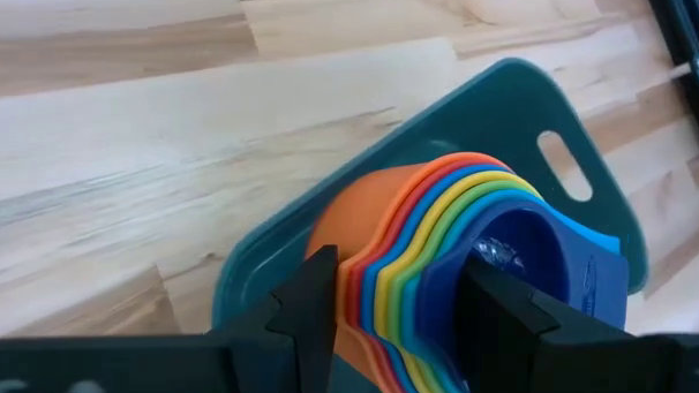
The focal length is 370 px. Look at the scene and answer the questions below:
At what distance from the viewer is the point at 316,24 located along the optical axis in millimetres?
239

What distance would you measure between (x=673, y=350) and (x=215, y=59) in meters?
0.218

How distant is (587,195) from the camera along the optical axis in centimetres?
31.8

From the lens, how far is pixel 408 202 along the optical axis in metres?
0.103

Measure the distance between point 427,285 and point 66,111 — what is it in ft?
0.584

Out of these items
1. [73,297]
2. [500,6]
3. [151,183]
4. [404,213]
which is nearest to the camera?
[404,213]

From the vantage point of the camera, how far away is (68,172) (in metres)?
0.165

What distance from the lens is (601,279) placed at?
0.414 feet

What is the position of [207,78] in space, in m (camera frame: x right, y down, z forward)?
(-0.076, -0.063, 0.201)

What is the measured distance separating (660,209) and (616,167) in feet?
0.256

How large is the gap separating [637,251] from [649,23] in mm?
418

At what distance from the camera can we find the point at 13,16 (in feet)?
0.545

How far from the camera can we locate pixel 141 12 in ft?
0.628

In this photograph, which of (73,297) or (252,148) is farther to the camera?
(252,148)

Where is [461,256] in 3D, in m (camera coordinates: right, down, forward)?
(0.028, 0.015, 0.092)

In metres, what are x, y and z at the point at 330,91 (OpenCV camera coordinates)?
(-0.012, -0.066, 0.235)

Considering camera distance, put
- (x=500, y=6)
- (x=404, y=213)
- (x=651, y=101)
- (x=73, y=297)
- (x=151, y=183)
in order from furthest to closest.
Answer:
(x=651, y=101) → (x=500, y=6) → (x=151, y=183) → (x=73, y=297) → (x=404, y=213)

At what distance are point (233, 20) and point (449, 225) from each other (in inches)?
7.27

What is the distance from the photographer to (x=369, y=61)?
253 mm

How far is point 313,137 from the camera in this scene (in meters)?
0.223

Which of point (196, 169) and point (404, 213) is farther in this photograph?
point (196, 169)

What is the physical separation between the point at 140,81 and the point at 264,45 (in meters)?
0.072
